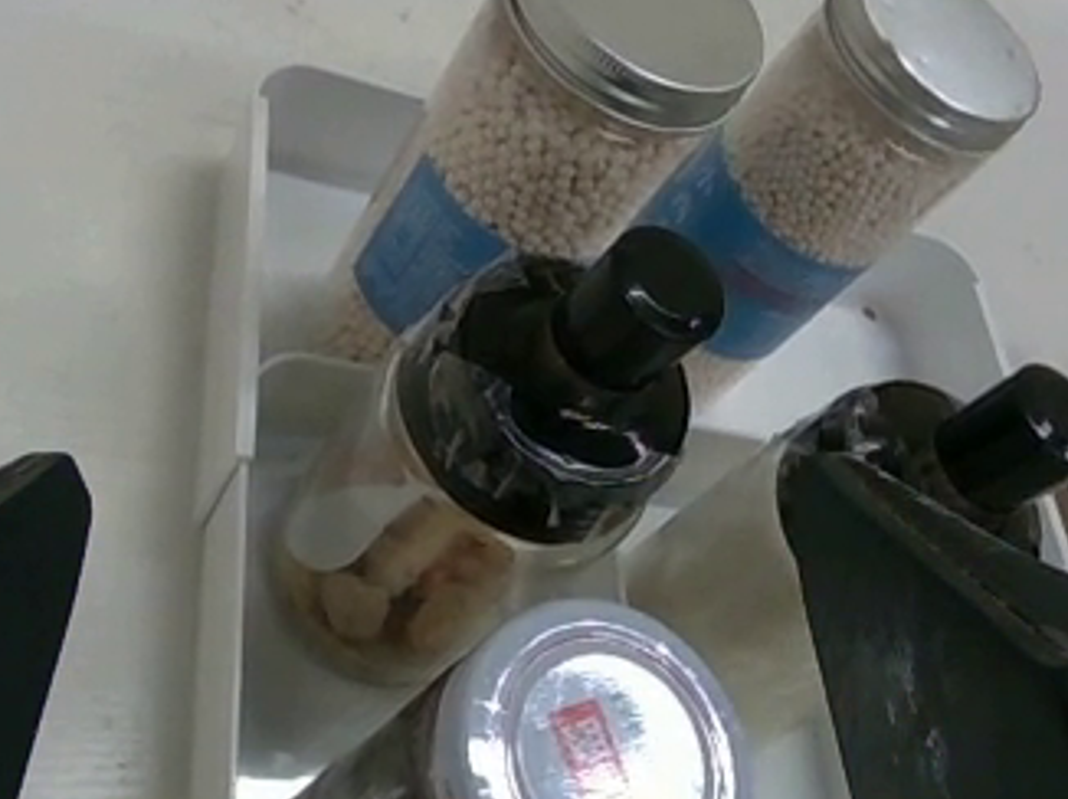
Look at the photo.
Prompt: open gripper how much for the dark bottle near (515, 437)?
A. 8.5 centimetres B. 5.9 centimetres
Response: B

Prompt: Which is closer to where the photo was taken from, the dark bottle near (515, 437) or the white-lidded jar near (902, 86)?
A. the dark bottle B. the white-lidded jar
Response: A

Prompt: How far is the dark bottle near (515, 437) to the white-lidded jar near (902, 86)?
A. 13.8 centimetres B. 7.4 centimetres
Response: A

